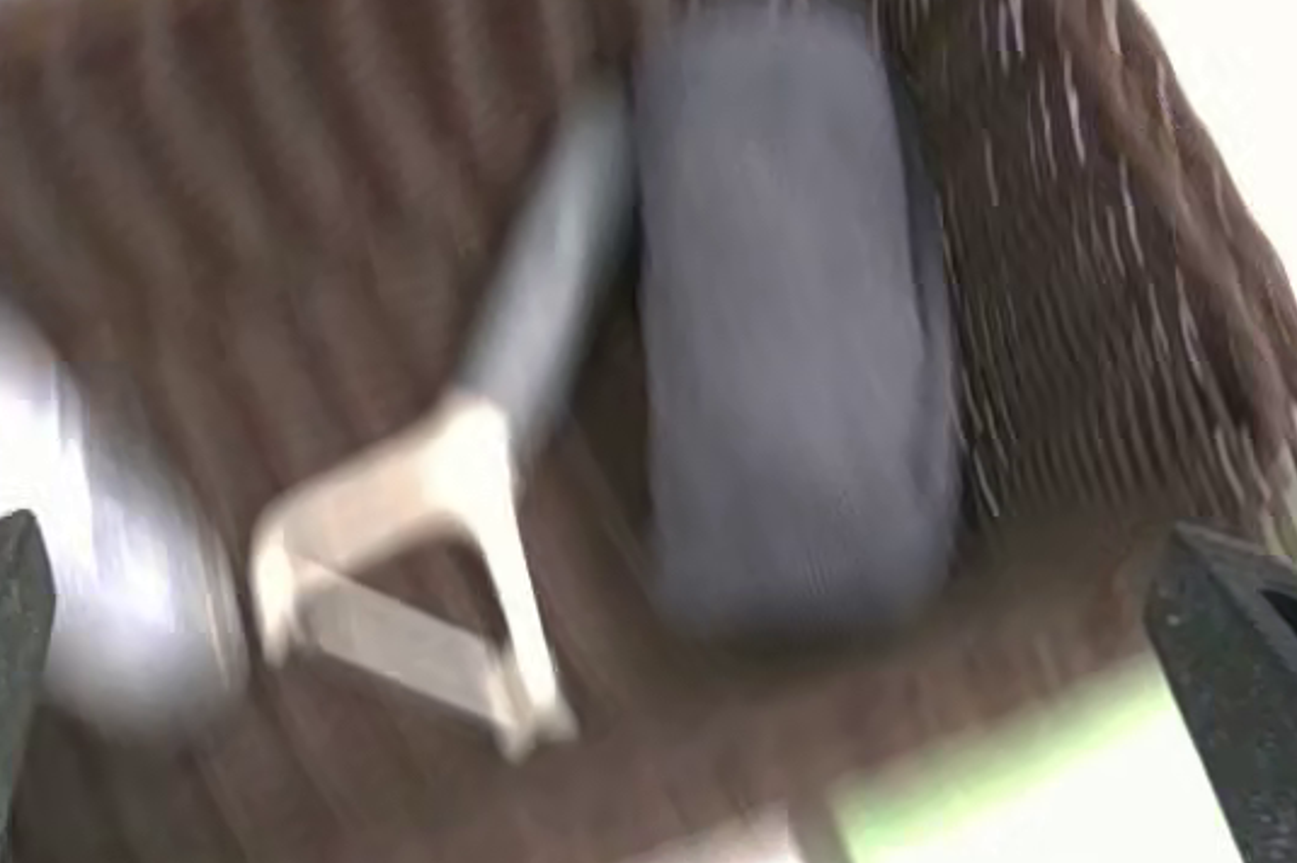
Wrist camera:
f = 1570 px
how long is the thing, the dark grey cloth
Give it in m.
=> 0.141 meters.
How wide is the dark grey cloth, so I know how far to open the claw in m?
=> 0.065 meters.
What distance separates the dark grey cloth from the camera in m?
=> 0.335 meters.
